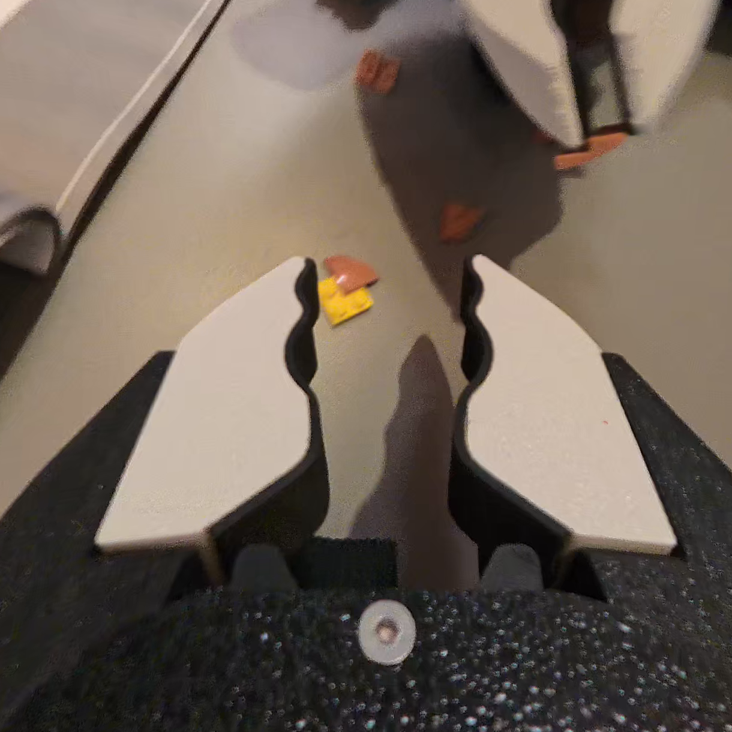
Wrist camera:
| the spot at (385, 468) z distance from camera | 171 mm |
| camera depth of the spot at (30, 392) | 151 mm |
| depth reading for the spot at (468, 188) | 197 mm |
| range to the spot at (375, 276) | 178 mm |
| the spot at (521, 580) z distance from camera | 59 mm |
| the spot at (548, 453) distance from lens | 73 mm |
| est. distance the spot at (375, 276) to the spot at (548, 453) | 118 mm |
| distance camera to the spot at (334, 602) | 55 mm |
